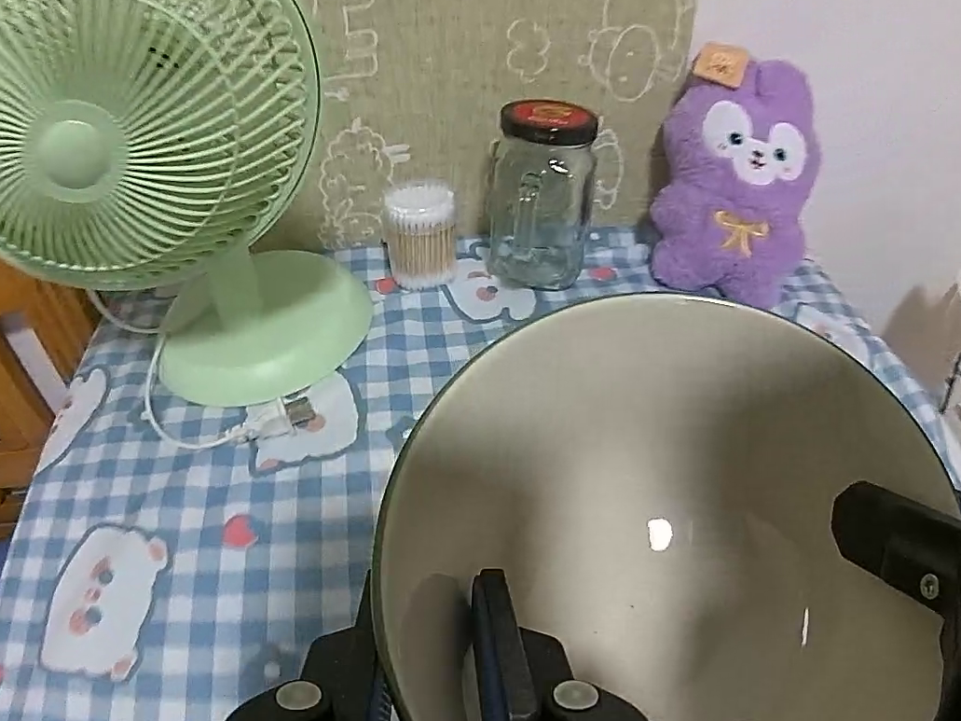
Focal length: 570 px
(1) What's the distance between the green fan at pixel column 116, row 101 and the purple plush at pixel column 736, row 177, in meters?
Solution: 0.414 meters
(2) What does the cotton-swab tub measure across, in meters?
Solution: 0.053 meters
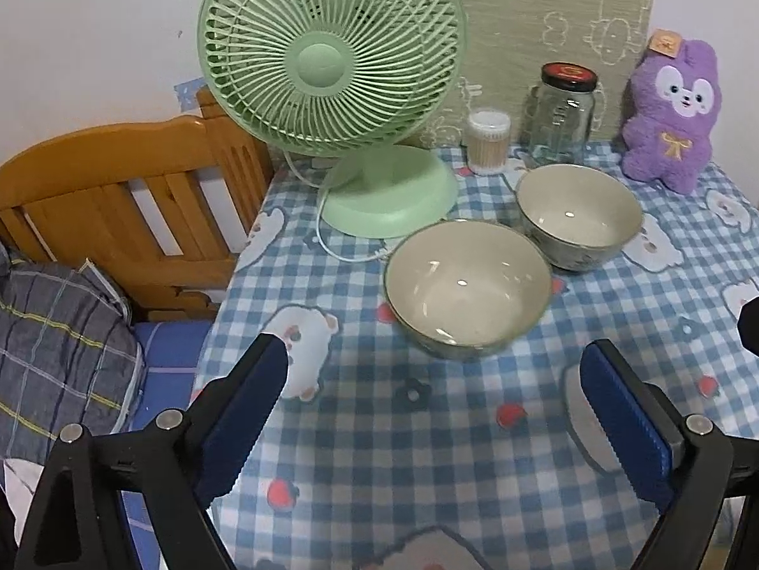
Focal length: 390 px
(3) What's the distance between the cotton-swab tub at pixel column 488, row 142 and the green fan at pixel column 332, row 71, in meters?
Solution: 0.257 meters
